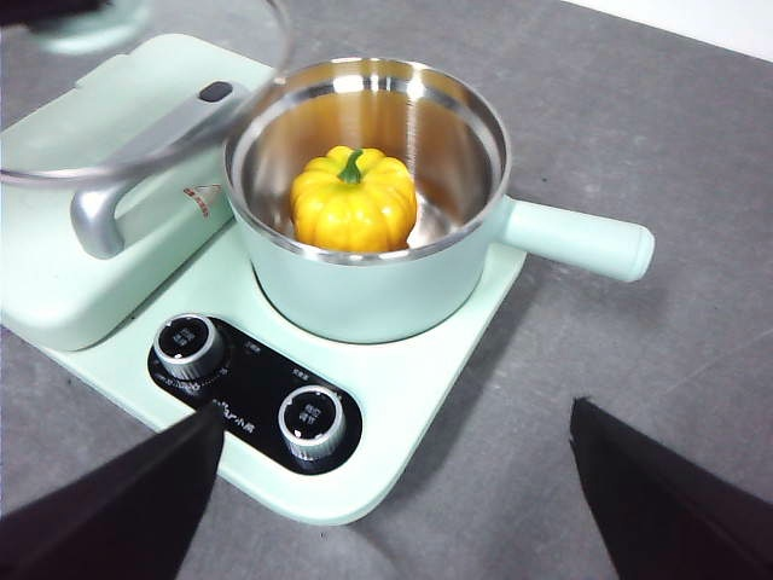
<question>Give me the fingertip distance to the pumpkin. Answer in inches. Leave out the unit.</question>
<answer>8.5</answer>
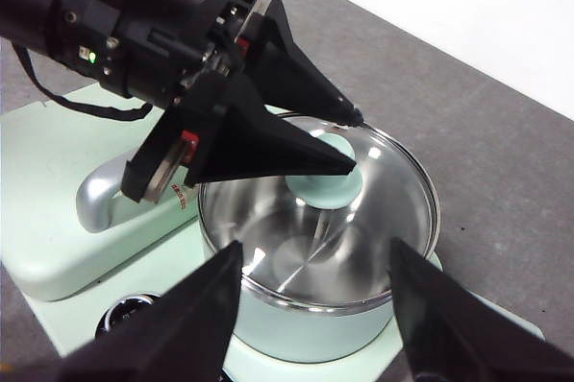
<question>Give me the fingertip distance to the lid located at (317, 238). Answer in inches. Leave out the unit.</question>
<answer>9.0</answer>
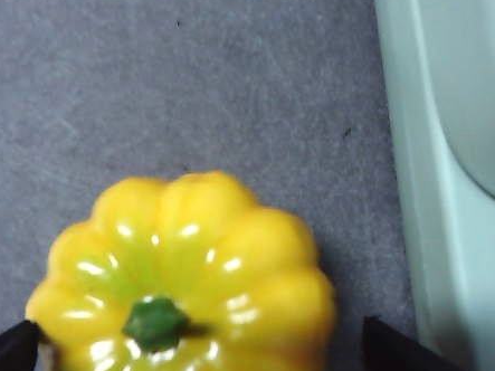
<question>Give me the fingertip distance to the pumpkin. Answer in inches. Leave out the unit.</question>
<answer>0.9</answer>
